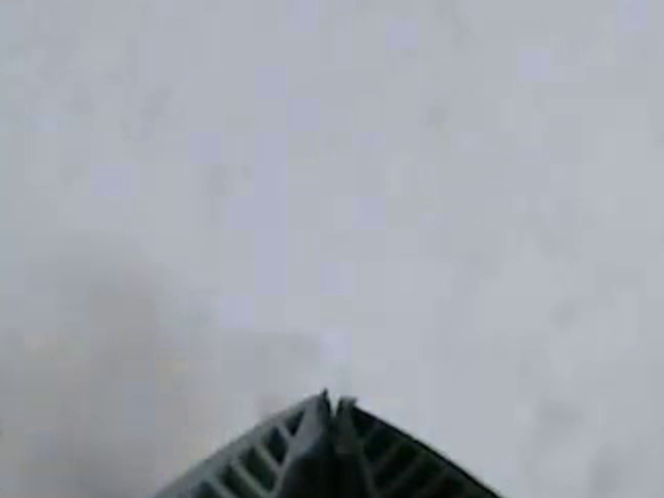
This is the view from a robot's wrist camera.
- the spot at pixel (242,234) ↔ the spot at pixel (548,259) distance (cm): 5.1
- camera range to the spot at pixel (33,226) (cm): 15.0
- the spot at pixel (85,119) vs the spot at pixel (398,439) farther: spot at pixel (85,119)
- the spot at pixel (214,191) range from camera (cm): 15.3
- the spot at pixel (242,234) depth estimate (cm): 15.2
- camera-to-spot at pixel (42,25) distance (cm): 15.7
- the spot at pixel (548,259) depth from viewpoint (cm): 15.6
